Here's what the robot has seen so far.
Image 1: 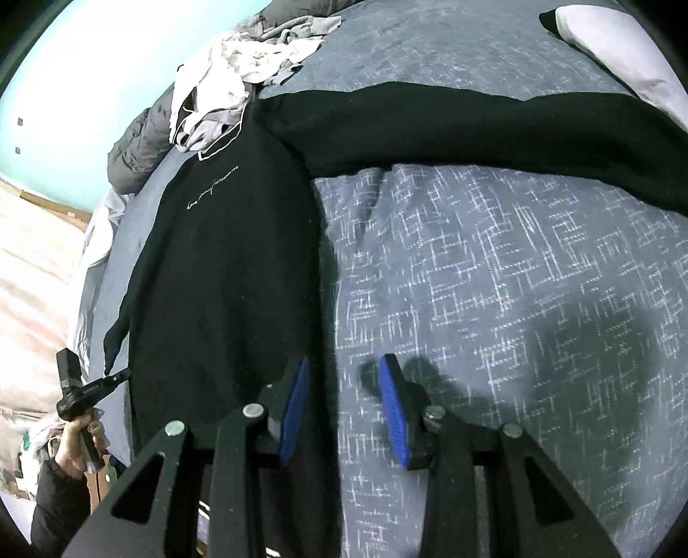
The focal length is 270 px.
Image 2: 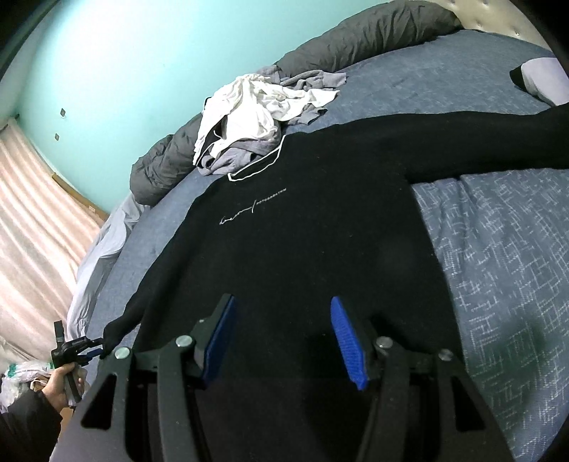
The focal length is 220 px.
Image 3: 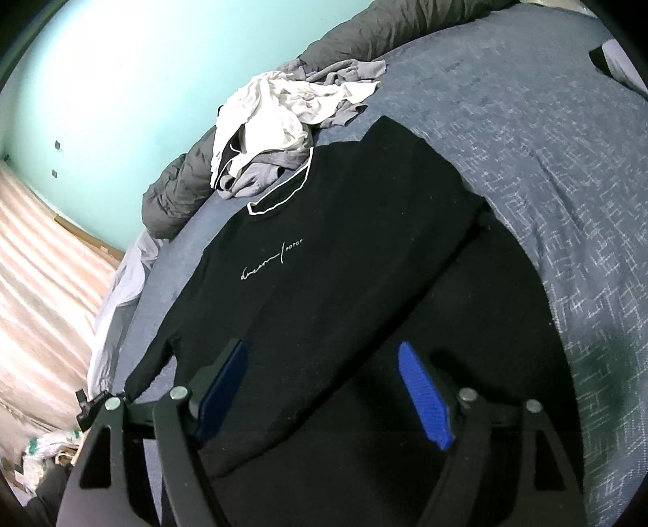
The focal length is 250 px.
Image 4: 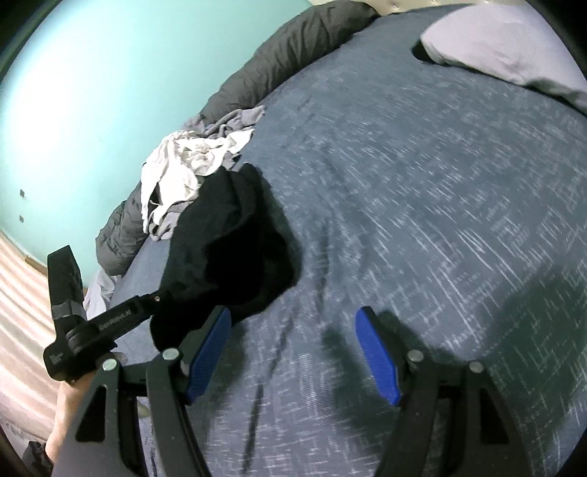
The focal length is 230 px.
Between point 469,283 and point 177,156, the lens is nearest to point 469,283.
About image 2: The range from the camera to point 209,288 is 27 centimeters.
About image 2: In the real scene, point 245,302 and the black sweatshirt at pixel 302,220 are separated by 11 centimeters, point to point.
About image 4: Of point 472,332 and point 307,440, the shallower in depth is point 472,332.
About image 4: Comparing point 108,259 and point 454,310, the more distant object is point 108,259.
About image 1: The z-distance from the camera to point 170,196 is 43 centimeters.
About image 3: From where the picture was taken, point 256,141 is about 46 centimeters away.
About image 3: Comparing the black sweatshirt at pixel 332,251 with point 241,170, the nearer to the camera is the black sweatshirt at pixel 332,251.
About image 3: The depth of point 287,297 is 23 centimeters.
